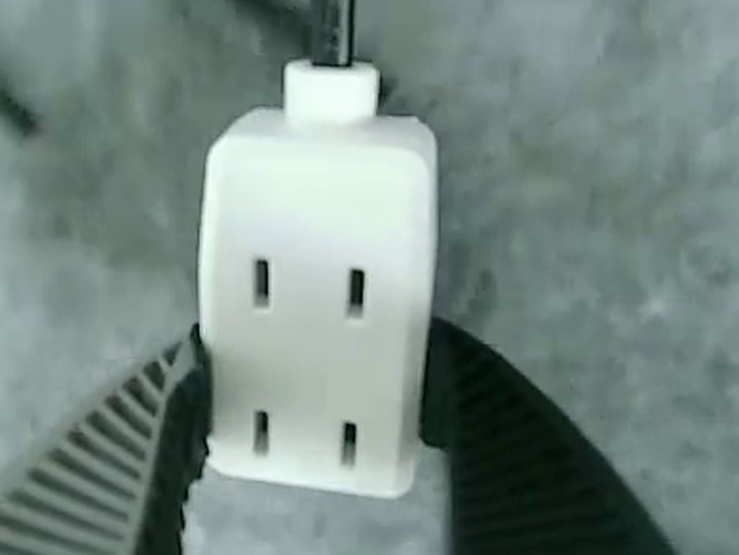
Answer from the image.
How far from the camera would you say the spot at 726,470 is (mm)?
135
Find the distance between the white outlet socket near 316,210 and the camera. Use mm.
104
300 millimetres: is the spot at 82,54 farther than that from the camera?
no
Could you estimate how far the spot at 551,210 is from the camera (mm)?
127
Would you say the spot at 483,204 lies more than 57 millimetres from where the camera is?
yes
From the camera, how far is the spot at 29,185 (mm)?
141
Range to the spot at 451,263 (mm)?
132
